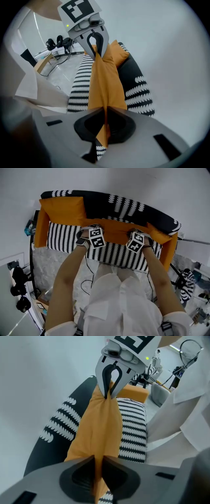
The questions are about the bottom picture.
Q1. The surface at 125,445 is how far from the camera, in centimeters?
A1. 48.5cm or so.

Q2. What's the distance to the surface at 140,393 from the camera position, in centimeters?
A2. Estimated at 68.6cm.

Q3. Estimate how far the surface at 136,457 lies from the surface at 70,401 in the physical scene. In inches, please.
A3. About 25.0in, straight-line.

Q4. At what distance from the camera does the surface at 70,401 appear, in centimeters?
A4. About 37.4cm from the camera.

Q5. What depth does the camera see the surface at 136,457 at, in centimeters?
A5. Roughly 43.6cm.

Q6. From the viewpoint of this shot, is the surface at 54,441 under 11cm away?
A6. No

